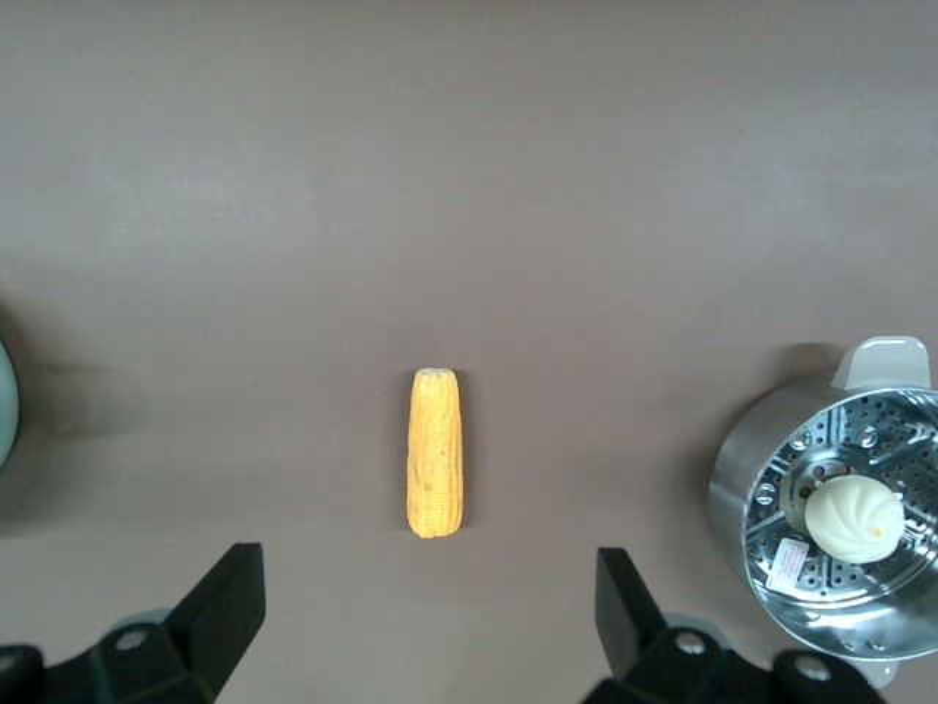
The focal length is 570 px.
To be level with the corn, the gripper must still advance 0.337 meters.
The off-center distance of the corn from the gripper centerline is 0.020 meters left.
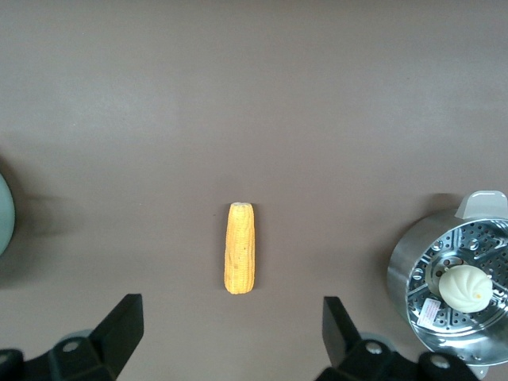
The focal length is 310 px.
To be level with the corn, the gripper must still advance 0.337 meters.
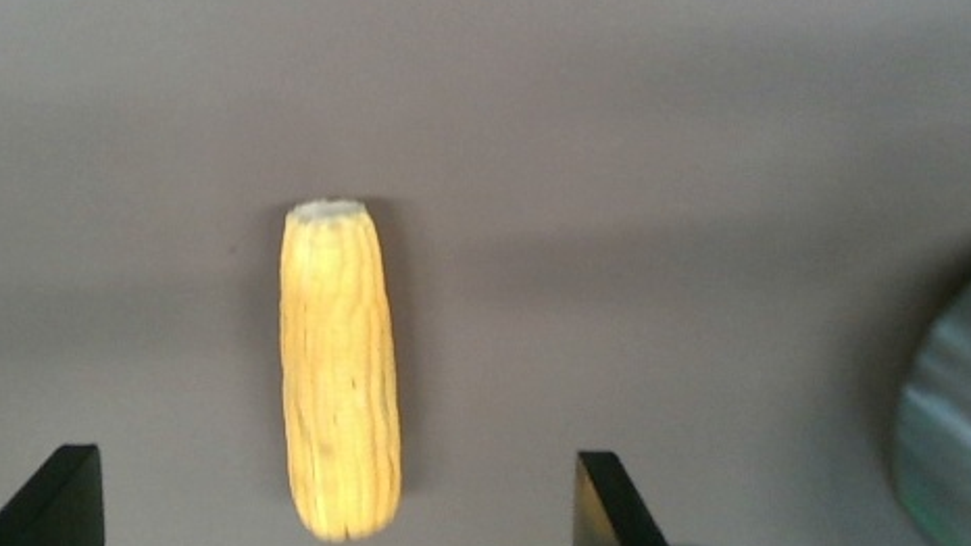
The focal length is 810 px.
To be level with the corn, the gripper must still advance 0.173 meters.
